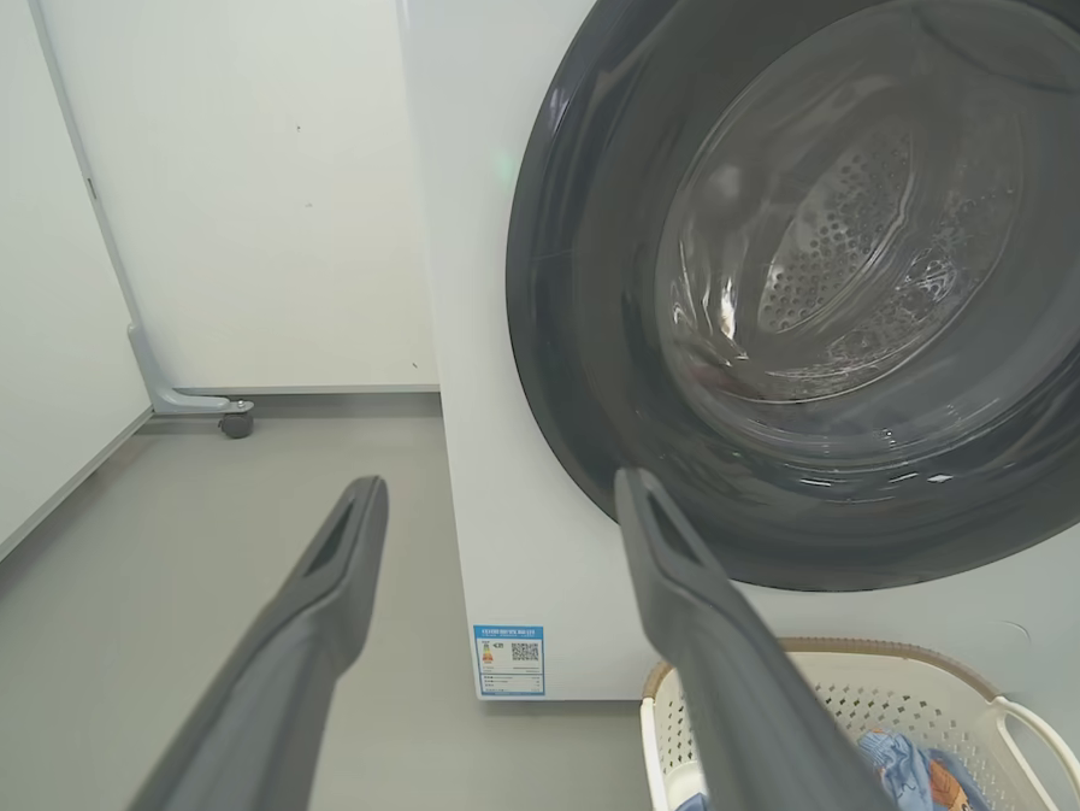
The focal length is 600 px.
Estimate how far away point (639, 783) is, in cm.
53.8
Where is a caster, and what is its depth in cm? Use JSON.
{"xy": [232, 421], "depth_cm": 106.9}
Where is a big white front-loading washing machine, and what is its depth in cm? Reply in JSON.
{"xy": [843, 192], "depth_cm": 38.9}
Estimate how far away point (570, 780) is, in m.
0.545
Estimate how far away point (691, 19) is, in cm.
28.7
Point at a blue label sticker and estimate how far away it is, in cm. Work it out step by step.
Pixel: (512, 644)
Edges: (477, 660), (543, 660)
Apparent size = 543 − 477 = 66 px
Actual size ≈ 6.2 cm
Depth = focal length × actual size ÷ apparent size = 600 × 6.2 ÷ 66 = 56.4 cm
